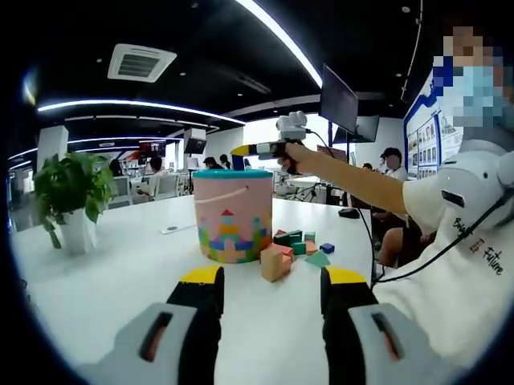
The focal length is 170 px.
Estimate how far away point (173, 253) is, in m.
0.365
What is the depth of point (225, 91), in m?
3.460
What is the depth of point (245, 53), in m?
2.040
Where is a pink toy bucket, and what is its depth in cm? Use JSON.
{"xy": [233, 200], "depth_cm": 32.9}
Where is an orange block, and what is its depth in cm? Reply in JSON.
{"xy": [311, 246], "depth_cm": 40.7}
